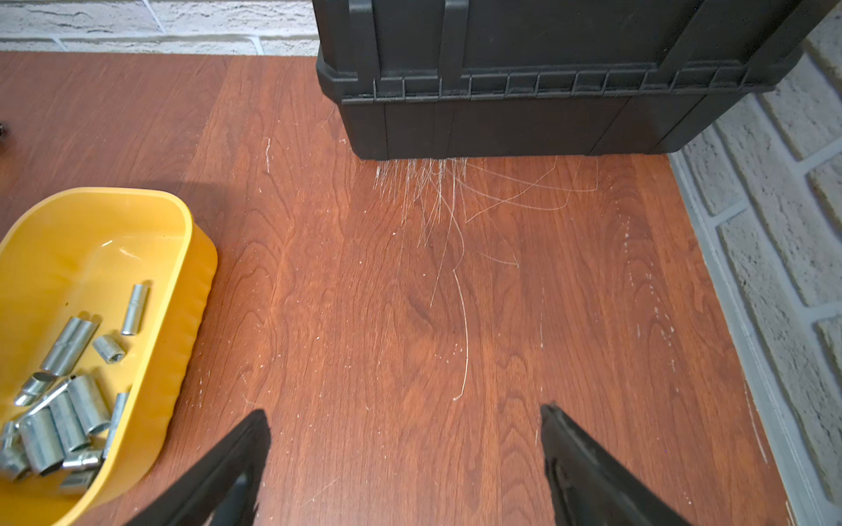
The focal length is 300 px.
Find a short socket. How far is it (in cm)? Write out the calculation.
Pixel: (86, 397)
Opposite edges: (77, 377), (101, 431)
Size in the image = sqrt((101 - 77)**2 + (431 - 377)**2) = 59 px
Physical size ~ 5.1 cm
Depth = focal length * physical size / size in the image = 300 * 5.1 / 59 = 25.9 cm
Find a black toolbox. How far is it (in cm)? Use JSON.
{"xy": [445, 77], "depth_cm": 25.6}
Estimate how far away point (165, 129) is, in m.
0.40
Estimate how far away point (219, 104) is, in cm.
41.4
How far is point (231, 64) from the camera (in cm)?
44.8
